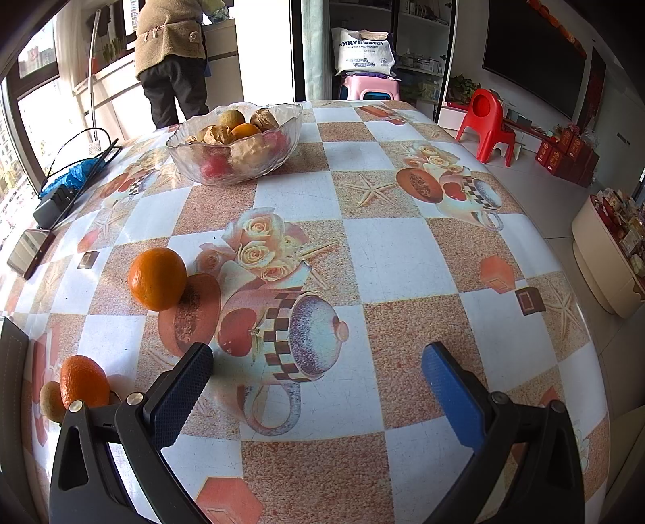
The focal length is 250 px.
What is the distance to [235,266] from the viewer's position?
0.145 meters

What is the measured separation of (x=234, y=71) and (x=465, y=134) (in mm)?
1793

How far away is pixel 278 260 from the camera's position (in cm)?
14.7

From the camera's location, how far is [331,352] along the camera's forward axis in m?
0.114

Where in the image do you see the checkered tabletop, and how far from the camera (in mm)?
[387, 258], 147 mm

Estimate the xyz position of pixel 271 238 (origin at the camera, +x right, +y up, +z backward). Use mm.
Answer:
(-29, 24, -158)

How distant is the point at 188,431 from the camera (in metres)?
0.088

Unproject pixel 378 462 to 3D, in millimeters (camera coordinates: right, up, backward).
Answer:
(27, -81, -83)

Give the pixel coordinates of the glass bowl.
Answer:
(236, 141)

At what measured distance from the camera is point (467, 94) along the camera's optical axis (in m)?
1.361

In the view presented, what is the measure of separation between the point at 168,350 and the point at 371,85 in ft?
4.830

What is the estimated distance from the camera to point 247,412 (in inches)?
3.80

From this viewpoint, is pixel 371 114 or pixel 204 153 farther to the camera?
pixel 371 114

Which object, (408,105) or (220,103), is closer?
(408,105)

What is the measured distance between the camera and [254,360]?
112mm

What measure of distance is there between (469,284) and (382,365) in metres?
0.078

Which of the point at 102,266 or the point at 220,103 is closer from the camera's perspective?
the point at 102,266

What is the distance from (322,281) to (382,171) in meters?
0.132

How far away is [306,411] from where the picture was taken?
3.85 inches
